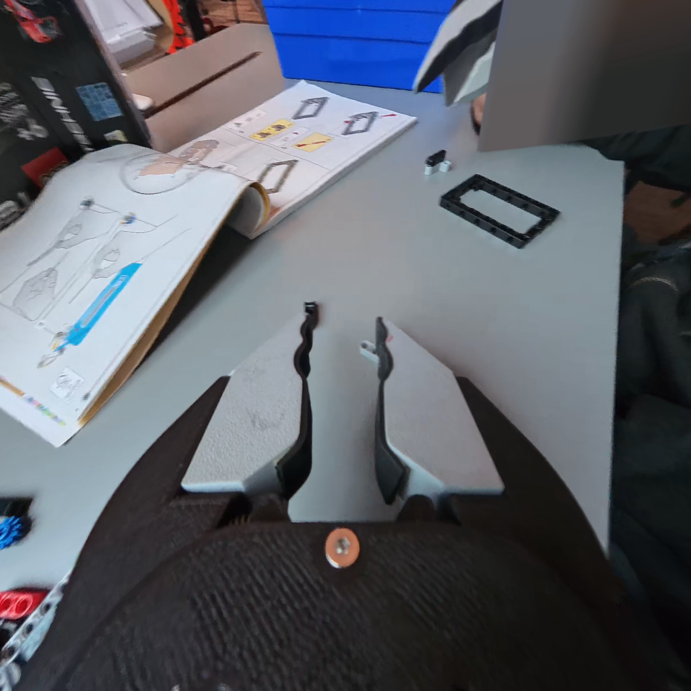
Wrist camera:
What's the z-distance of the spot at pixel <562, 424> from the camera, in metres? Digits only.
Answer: 0.165
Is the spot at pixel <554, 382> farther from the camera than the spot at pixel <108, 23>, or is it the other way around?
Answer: spot at pixel <108, 23>
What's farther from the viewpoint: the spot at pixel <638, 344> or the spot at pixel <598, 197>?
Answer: spot at pixel <598, 197>
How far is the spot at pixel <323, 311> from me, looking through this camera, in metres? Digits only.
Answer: 0.215
